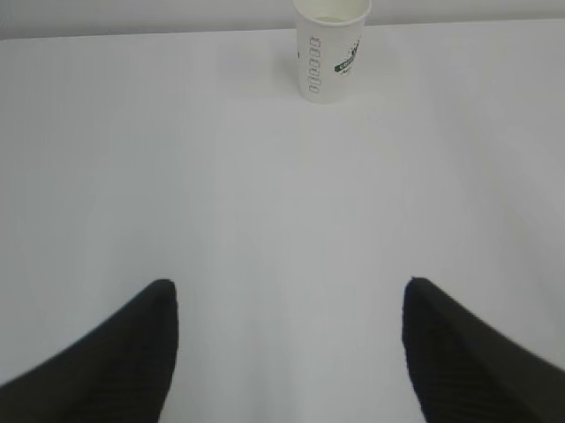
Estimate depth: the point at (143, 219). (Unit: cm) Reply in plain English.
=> In camera coordinates, the point at (143, 219) has a depth of 42.0 cm.
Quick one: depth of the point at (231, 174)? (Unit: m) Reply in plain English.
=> From the viewpoint of this photo, the point at (231, 174) is 0.458 m away.
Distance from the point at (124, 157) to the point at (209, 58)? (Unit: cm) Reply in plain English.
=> A straight line from the point at (209, 58) to the point at (124, 157) would be 19.6 cm long.
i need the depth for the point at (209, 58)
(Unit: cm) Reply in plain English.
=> The estimated depth of the point at (209, 58) from the camera is 58.2 cm.
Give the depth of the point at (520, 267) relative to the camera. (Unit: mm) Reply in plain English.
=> The estimated depth of the point at (520, 267) from the camera is 397 mm.
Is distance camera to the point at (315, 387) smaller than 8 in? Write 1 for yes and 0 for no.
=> 0
